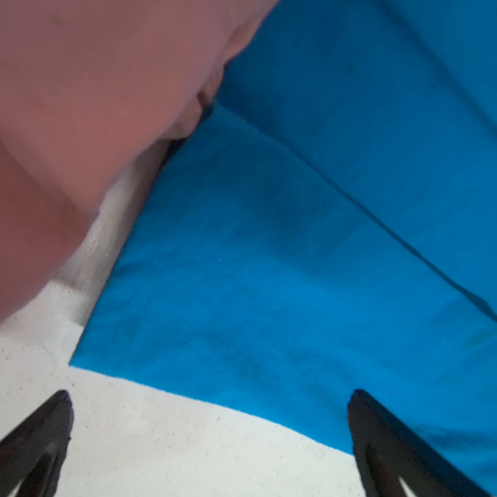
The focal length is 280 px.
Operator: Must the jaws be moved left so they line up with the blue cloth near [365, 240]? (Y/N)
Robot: N.
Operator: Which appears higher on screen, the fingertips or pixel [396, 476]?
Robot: The fingertips.
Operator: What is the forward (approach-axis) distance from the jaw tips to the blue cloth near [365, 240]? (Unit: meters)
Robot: 0.050m.
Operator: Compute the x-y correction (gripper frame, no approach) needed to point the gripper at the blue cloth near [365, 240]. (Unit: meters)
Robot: 0.070m right and 0.035m up.
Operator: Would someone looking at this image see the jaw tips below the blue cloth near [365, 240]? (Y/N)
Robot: Y.
